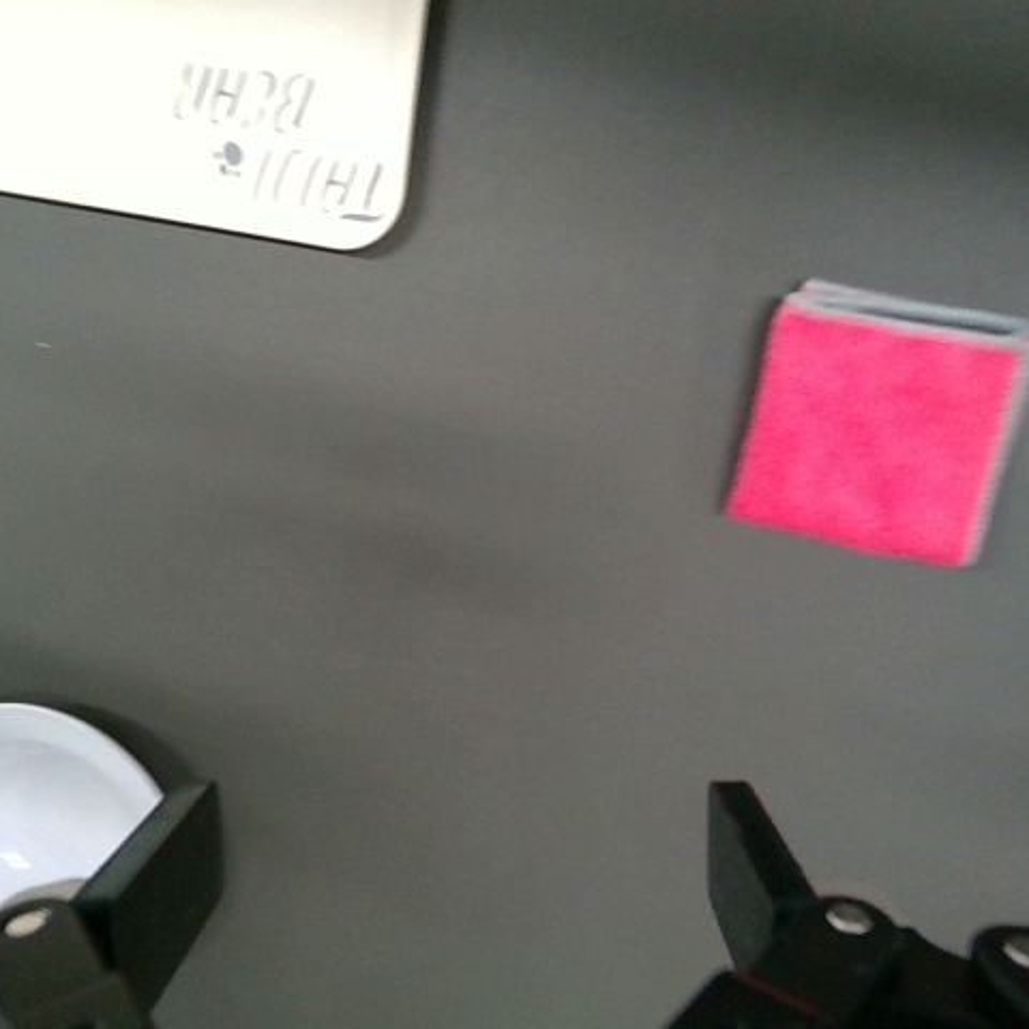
The pink cloth is approximately 12.0 cm in width.
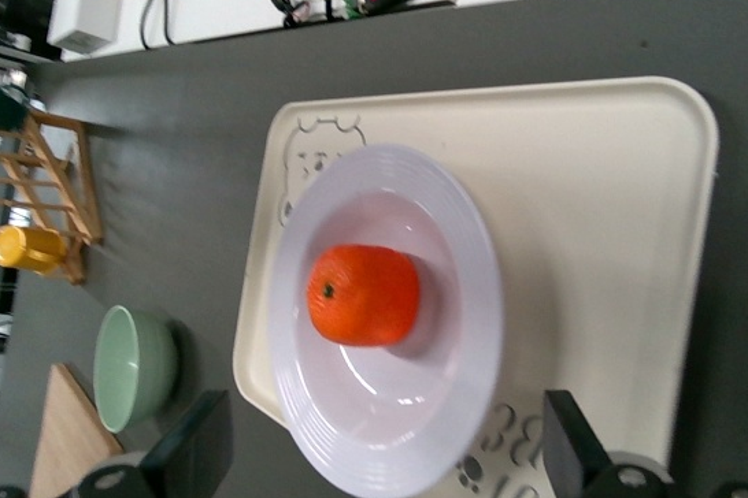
The orange is approximately 7.0 cm in width.
